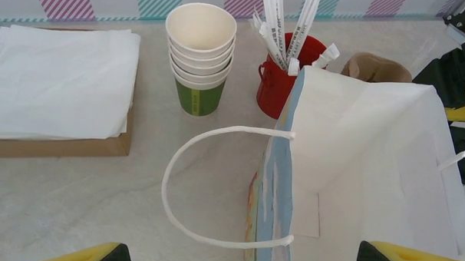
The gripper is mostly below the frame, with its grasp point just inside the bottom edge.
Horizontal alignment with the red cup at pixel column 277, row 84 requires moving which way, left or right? right
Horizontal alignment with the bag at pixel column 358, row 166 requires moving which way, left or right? right
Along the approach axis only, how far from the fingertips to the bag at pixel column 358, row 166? ~23.1 centimetres
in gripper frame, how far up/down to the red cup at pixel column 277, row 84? down: 4.8 centimetres
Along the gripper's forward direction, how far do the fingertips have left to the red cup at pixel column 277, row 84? ~39.0 centimetres
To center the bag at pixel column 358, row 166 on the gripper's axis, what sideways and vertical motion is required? right: 13.5 centimetres, down: 10.3 centimetres
